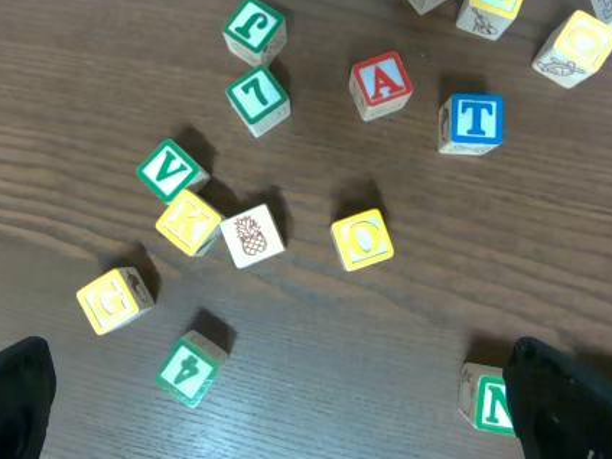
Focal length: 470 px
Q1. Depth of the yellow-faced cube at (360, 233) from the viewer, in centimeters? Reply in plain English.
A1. Around 27.5 cm.

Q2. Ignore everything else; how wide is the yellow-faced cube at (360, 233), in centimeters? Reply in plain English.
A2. About 3.0 cm.

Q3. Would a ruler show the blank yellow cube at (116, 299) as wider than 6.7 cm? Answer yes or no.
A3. no

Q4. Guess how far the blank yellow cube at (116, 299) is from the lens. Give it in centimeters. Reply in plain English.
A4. About 28.1 cm from the camera.

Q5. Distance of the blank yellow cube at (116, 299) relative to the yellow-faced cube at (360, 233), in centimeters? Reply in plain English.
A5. About 15.0 cm apart.

